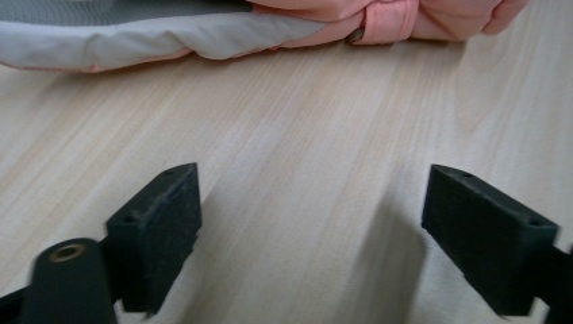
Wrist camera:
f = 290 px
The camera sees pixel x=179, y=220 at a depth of 7.4 centimeters.
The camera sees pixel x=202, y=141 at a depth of 11.6 centimeters.
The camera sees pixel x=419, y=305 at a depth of 9.6 centimeters.
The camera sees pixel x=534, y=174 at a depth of 11.7 centimeters.
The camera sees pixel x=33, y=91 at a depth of 12.2 centimeters.
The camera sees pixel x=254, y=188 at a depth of 10.9 centimeters.
